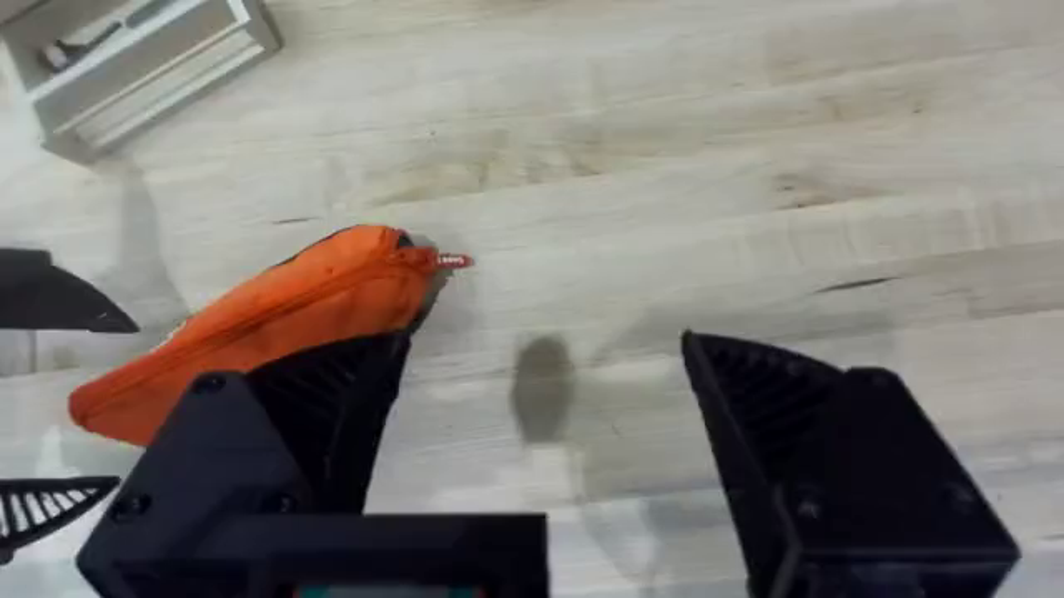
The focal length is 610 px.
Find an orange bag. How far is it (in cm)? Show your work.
Location: (344, 291)
Endpoints: (71, 415), (434, 251)
Size in pixels = sqrt((434 - 71)**2 + (415 - 251)**2) = 398 px
Actual size ~ 23.6 cm
Distance from the camera = focal length * actual size / size in pixels = 610 * 23.6 / 398 = 36.2 cm
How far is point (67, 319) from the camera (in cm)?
38.4
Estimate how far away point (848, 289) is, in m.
0.410
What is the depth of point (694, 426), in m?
0.408
